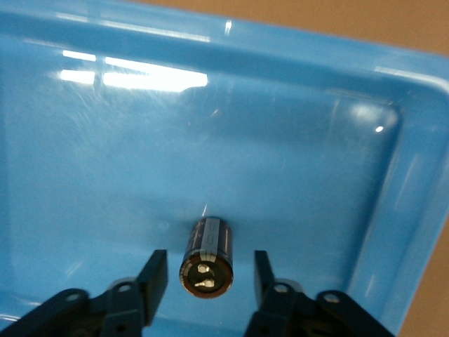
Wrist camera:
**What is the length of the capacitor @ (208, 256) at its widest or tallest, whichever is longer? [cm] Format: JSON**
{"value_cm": 5.3}

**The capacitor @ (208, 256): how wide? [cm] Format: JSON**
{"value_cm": 2.7}

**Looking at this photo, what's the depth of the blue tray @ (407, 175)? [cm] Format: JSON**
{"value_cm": 16.7}

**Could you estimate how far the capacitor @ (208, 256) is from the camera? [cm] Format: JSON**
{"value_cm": 14.7}

